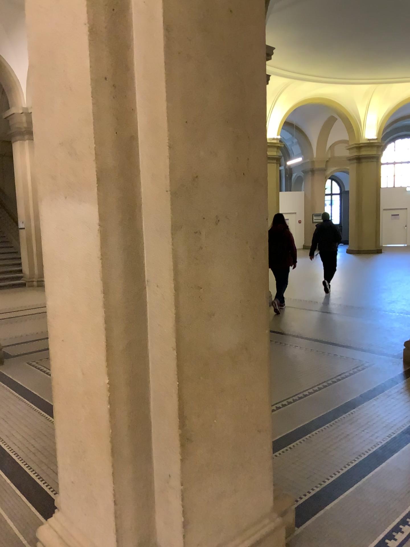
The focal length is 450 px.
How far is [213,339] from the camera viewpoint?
1812mm

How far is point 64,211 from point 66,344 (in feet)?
1.82

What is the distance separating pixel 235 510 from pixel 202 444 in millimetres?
386

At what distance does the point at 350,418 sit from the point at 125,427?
243 centimetres

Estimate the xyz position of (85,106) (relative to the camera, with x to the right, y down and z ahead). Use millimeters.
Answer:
(-428, -579, 1639)

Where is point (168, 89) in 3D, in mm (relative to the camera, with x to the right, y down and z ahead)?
(-124, -620, 1584)

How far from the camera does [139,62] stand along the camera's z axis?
5.37 feet

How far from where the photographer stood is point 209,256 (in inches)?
69.7

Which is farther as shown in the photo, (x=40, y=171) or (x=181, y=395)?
(x=40, y=171)

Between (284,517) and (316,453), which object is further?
(316,453)

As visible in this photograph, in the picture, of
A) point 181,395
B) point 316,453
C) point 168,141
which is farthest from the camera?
point 316,453

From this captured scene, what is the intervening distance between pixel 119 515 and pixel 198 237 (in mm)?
1129

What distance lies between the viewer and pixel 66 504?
6.85 ft

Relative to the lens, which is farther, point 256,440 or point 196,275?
point 256,440

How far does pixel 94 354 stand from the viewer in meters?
1.77

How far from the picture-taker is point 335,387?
4266 mm

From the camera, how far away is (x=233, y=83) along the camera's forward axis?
180cm

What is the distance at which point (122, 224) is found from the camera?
1686 mm

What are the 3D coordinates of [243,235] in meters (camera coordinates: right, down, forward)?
(0.16, -0.13, 1.86)

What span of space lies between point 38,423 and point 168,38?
3.21 meters

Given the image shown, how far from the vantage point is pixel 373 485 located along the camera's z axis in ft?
8.95

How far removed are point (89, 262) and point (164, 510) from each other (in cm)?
101

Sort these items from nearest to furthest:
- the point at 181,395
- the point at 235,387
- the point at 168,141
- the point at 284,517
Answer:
the point at 168,141, the point at 181,395, the point at 235,387, the point at 284,517
